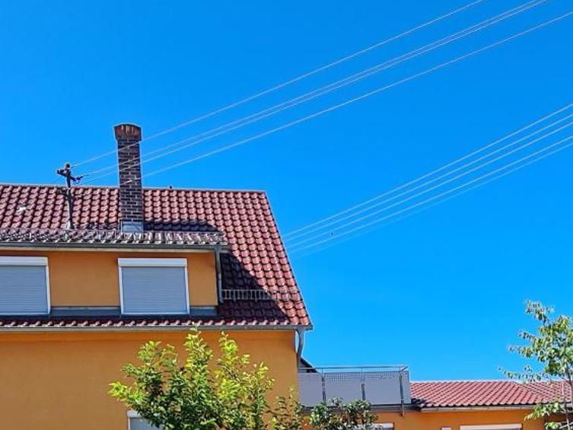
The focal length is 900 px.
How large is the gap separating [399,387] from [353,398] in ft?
4.05

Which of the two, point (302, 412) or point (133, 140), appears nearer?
point (302, 412)

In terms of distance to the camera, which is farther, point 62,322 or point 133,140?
point 133,140

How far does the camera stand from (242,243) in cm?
2056

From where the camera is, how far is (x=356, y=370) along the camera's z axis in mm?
22107

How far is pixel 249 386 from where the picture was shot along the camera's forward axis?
1559 cm

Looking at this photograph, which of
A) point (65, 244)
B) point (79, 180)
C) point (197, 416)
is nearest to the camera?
point (197, 416)

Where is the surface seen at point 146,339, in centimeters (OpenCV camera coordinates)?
(-276, 244, 1730)

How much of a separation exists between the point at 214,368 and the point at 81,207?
213 inches

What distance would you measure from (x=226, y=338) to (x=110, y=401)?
288cm

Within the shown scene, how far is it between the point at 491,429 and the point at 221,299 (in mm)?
8529

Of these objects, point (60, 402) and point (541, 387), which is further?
point (541, 387)

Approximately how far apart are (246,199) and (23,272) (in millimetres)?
6734

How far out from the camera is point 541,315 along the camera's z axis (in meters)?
17.9

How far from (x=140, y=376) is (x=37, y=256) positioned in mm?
4065

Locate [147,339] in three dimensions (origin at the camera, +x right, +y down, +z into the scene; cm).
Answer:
(-274, 245, 1730)

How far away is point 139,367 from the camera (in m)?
15.4

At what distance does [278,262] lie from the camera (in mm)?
20088

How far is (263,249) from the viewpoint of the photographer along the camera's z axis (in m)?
20.5

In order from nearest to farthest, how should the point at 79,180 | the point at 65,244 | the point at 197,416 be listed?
1. the point at 197,416
2. the point at 65,244
3. the point at 79,180

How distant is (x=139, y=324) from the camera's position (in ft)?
56.2

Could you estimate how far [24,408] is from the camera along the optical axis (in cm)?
1629

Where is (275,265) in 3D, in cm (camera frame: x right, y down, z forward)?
(-27, 114, 1995)
